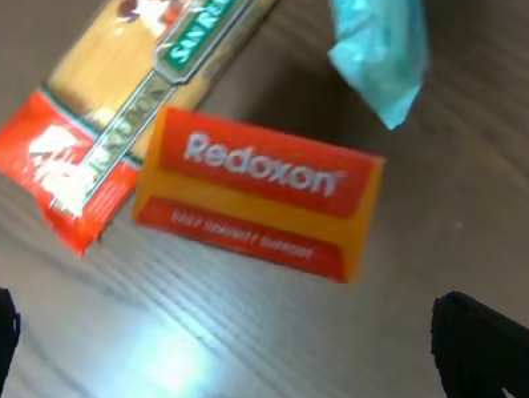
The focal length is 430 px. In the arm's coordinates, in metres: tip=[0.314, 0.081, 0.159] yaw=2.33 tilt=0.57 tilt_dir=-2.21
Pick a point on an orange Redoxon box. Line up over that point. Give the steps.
Orange Redoxon box: pixel (261, 193)
Where the gripper would land: (250, 245)
Error right in the picture ~ 0.009 m
Error up in the picture ~ 0.027 m
Picture right, in the arm's axes = (cos(yaw), sin(yaw)) = (cos(2.33), sin(2.33)) = (-0.688, 0.725)
Picture up, in the arm's axes = (-sin(yaw), cos(yaw)) = (-0.725, -0.688)
Move = error right * picture right + error up * picture up = 0.009 * (-0.688, 0.725) + 0.027 * (-0.725, -0.688) = (-0.026, -0.012) m
Target = tip + move = (0.314, 0.081) + (-0.026, -0.012) = (0.288, 0.069) m
Distance to move = sqrt((-0.026)**2 + (-0.012)**2) = 0.029 m
Lined up already (within 0.02 m)? 0.029 >= 0.02, so no
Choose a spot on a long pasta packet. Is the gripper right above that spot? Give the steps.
Long pasta packet: pixel (156, 69)
Where the gripper would land: (250, 245)
Error right in the picture ~ -0.054 m
Error up in the picture ~ 0.101 m
Picture right, in the arm's axes = (cos(yaw), sin(yaw)) = (cos(2.33), sin(2.33)) = (-0.688, 0.725)
Picture up, in the arm's axes = (-sin(yaw), cos(yaw)) = (-0.725, -0.688)
Move = error right * picture right + error up * picture up = -0.054 * (-0.688, 0.725) + 0.101 * (-0.725, -0.688) = (-0.036, -0.109) m
Target = tip + move = (0.314, 0.081) + (-0.036, -0.109) = (0.278, -0.028) m
Distance to move = sqrt((-0.036)**2 + (-0.109)**2) = 0.115 m
Lined up (within 0.02 m)? 0.115 >= 0.02, so no
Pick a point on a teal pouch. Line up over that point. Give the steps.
Teal pouch: pixel (379, 15)
Where the gripper would land: (250, 245)
Error right in the picture ~ 0.065 m
Error up in the picture ~ 0.118 m
Picture right, in the arm's axes = (cos(yaw), sin(yaw)) = (cos(2.33), sin(2.33)) = (-0.688, 0.725)
Picture up, in the arm's axes = (-sin(yaw), cos(yaw)) = (-0.725, -0.688)
Move = error right * picture right + error up * picture up = 0.065 * (-0.688, 0.725) + 0.118 * (-0.725, -0.688) = (-0.130, -0.034) m
Target = tip + move = (0.314, 0.081) + (-0.130, -0.034) = (0.184, 0.047) m
Distance to move = sqrt((-0.130)**2 + (-0.034)**2) = 0.134 m
Lined up already (within 0.02 m)? 0.134 >= 0.02, so no
